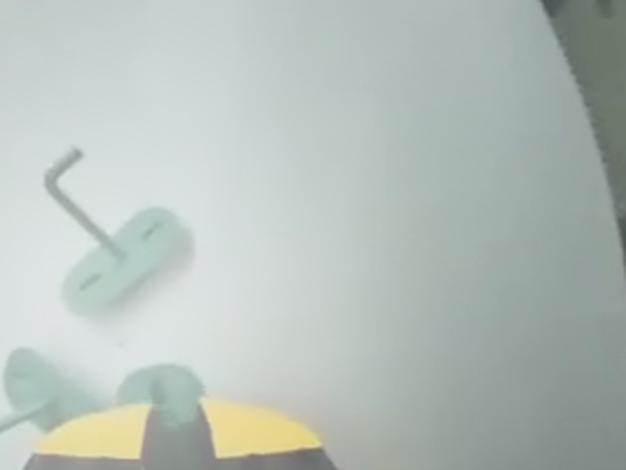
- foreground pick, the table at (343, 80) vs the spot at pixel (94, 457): the spot at pixel (94, 457)
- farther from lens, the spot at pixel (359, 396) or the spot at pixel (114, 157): the spot at pixel (114, 157)
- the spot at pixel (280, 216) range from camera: 0.153 m
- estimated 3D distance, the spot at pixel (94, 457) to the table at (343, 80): 0.145 m
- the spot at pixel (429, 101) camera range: 0.168 m
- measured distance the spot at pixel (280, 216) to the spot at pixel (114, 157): 0.064 m
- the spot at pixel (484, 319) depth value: 0.143 m
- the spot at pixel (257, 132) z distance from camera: 0.163 m
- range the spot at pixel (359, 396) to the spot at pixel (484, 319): 0.045 m
